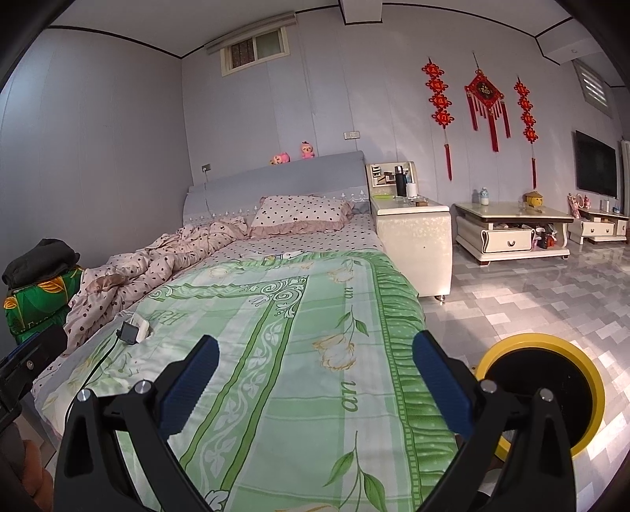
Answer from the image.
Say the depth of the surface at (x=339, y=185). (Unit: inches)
80.7 inches
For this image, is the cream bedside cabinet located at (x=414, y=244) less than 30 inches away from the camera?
No
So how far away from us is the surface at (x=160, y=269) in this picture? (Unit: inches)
47.9 inches
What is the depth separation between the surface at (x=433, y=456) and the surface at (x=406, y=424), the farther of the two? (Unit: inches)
2.1 inches
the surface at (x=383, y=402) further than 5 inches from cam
Yes
